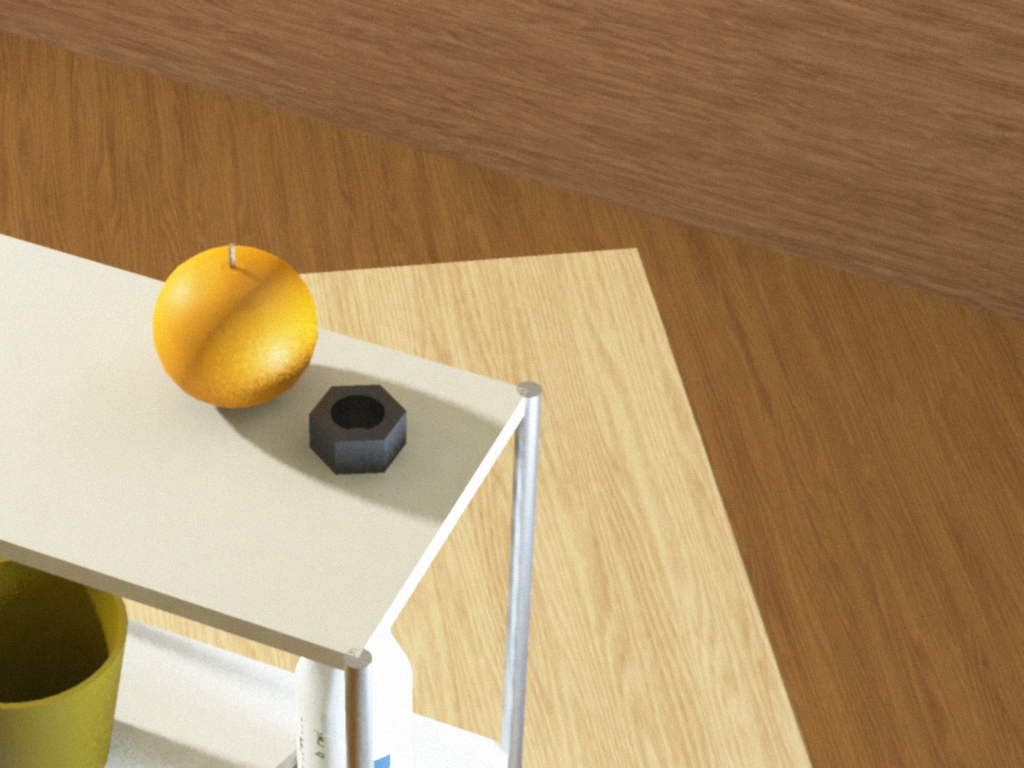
<question>Distance of the nut at [357, 414] from the lens (m)? Round it.</question>
<answer>The distance from the camera to the nut at [357, 414] is 1.0 m.</answer>
<question>What is the distance between the camera and the spot at pixel [837, 153] (m)? Round it.</question>
<answer>From the viewpoint of this photo, the spot at pixel [837, 153] is 3.3 m away.</answer>
<question>Kindly provide the distance between the spot at pixel [490, 305] and the nut at [357, 414]. Answer in m. Round it.</question>
<answer>Measured in 3D, the distance from the spot at pixel [490, 305] to the nut at [357, 414] is 1.1 m.</answer>
<question>How far back is the spot at pixel [63, 19] relative to the spot at pixel [90, 707], as seen by the camera (m)? Round it.</question>
<answer>The camera's distance to the spot at pixel [63, 19] is greater than its distance to the spot at pixel [90, 707] by 2.7 m.</answer>
<question>Which of the spot at pixel [266, 660] or the spot at pixel [734, 275] is the shorter distance from the camera?</question>
<answer>Looking at the spot at pixel [266, 660] and the spot at pixel [734, 275], the camera sits closer to the spot at pixel [266, 660].</answer>
<question>Work out how far the spot at pixel [1007, 344] is from the camera's viewpoint. Answer in m. Round it.</question>
<answer>The image puts the spot at pixel [1007, 344] at a depth of 3.3 m.</answer>
